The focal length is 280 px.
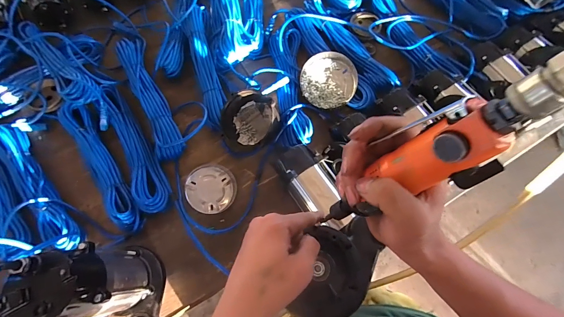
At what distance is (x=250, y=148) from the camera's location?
64.4 cm

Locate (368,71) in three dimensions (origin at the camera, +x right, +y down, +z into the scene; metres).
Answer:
(0.224, -0.224, 0.731)

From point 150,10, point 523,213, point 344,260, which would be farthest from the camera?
point 523,213

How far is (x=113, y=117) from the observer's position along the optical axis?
0.67 m

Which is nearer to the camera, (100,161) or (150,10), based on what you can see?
(100,161)

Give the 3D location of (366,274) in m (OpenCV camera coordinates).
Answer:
(0.109, 0.150, 0.367)

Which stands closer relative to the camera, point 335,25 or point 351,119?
point 351,119

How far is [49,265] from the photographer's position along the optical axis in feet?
1.15

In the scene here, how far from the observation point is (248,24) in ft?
2.56

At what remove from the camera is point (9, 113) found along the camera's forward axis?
2.242 ft

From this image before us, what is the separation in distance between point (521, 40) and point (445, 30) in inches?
6.99

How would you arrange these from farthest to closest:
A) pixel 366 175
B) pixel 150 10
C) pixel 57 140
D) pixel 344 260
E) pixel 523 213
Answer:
pixel 523 213
pixel 150 10
pixel 57 140
pixel 344 260
pixel 366 175

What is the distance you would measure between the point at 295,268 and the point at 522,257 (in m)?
1.71

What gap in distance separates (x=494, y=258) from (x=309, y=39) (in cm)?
149.7

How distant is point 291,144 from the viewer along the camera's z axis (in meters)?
0.65

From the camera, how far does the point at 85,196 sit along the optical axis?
677mm

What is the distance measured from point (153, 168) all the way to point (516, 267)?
176.0 cm

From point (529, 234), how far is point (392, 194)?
5.727 ft

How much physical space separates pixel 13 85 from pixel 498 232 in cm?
203.2

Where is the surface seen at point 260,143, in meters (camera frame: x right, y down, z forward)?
(-0.046, -0.033, 0.612)

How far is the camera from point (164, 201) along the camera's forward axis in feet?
1.99

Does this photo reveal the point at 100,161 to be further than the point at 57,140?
No

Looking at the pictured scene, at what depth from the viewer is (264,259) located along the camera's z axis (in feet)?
0.86
